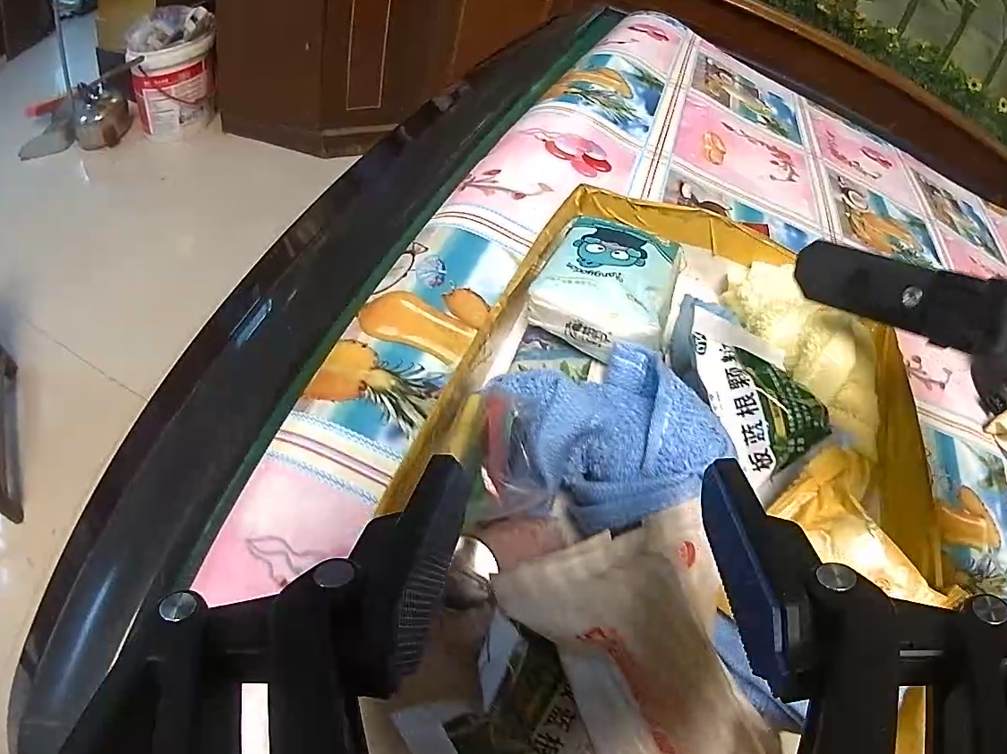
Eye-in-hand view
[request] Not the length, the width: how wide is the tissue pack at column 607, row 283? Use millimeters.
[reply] 52 millimeters
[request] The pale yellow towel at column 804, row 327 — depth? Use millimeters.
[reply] 218 millimeters
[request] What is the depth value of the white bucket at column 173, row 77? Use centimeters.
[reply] 116.0 centimeters
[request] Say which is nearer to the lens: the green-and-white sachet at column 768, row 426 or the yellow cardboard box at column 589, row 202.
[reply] the green-and-white sachet
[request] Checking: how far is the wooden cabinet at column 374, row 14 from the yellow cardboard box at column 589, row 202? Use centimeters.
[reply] 130.0 centimeters
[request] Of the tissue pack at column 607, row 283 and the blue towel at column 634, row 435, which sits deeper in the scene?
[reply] the tissue pack
